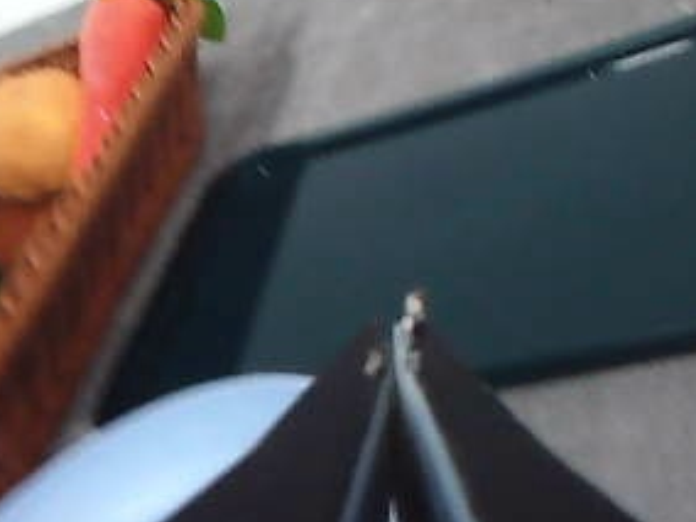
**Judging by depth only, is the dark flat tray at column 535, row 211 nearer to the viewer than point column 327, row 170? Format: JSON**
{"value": true}

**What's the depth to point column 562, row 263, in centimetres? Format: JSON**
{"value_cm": 34.8}

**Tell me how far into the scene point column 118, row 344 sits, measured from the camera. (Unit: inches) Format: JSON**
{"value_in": 17.8}

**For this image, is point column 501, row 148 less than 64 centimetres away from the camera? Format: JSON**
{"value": true}

